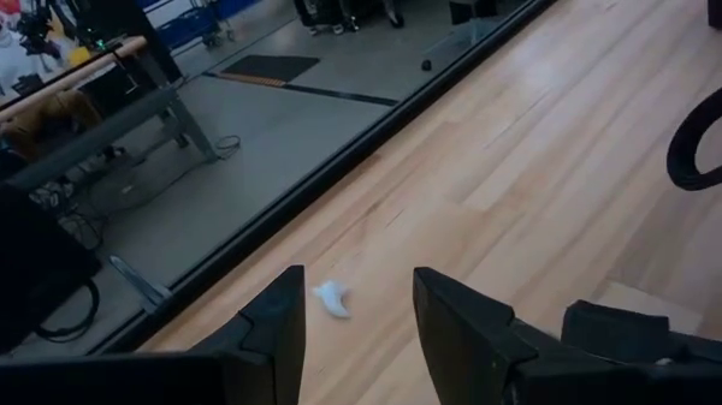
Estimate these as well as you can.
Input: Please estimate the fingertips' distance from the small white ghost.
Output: The distance from the fingertips to the small white ghost is 0.19 metres.
